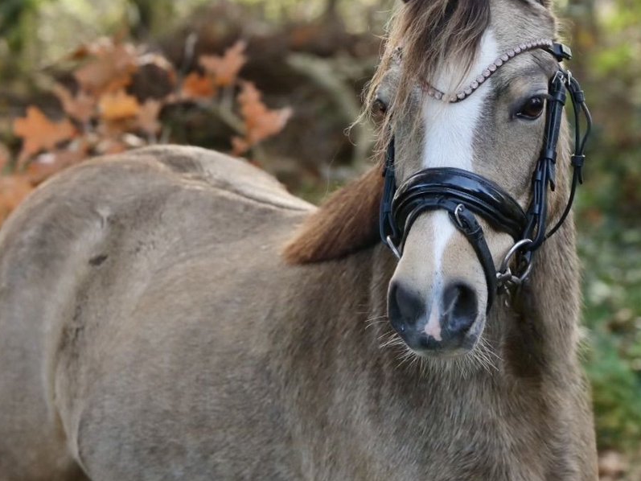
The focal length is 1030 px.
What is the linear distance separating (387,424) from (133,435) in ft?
3.37

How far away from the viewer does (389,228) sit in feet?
8.71

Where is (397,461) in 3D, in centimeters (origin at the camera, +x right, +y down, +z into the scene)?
(20, 58, 272)

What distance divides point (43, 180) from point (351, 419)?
278cm

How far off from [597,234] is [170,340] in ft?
23.8

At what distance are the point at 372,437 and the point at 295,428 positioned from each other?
1.02 ft

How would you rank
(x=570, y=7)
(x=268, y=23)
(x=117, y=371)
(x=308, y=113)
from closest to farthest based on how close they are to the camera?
(x=117, y=371), (x=570, y=7), (x=308, y=113), (x=268, y=23)

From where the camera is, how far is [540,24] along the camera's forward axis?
8.87 ft

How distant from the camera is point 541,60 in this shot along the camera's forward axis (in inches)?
103

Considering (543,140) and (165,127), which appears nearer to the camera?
(543,140)

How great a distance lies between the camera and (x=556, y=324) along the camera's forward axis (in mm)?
2877

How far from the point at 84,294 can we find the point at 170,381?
0.68 metres

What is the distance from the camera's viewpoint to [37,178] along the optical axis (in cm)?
497

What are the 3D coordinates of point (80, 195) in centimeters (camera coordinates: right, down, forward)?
(-92, -17, 399)

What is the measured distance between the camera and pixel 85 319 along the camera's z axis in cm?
378

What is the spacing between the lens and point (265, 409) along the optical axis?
3065mm

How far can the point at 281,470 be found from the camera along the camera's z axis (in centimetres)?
302

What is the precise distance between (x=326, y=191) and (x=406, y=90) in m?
1.19

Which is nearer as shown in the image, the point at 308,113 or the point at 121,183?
the point at 121,183

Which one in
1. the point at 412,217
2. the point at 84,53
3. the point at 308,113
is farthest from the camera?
the point at 308,113

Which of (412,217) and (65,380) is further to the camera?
(65,380)

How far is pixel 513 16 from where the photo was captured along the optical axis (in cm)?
266

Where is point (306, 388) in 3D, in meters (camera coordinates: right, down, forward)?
(-0.04, 0.42, 2.97)
